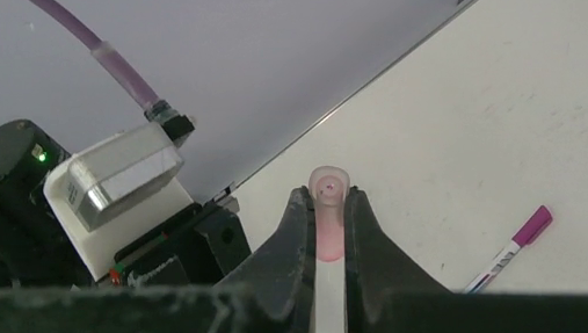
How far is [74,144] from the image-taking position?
0.696m

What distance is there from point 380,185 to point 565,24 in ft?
0.910

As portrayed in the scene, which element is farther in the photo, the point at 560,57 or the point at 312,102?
the point at 312,102

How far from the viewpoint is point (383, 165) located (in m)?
0.576

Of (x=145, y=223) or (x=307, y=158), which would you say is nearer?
(x=145, y=223)

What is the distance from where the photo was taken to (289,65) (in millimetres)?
717

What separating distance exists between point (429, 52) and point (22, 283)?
521 mm

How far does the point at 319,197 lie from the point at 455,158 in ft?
1.393

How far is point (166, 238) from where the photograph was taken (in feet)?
0.809

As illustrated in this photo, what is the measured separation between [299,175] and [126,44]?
10.67 inches

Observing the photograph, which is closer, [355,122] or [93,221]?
[93,221]

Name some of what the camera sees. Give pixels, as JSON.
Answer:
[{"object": "pale pink cap", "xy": [329, 185]}]

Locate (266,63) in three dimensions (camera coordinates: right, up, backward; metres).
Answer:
(-0.038, 0.146, -0.704)

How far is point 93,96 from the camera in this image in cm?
66.4

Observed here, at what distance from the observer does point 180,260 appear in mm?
247

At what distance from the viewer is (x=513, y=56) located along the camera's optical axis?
0.553 metres

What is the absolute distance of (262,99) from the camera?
739mm

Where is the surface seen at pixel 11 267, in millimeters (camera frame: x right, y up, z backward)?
(-152, -54, -287)
